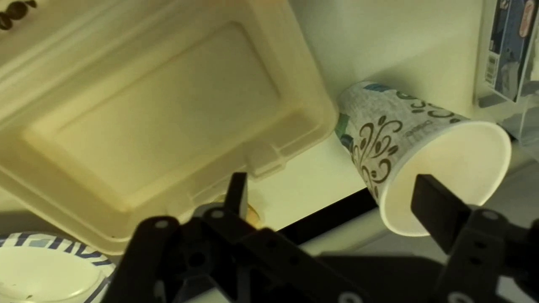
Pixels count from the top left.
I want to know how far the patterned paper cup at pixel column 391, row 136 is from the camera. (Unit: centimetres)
19.5 cm
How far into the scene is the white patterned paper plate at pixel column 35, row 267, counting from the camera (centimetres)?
28.9 cm
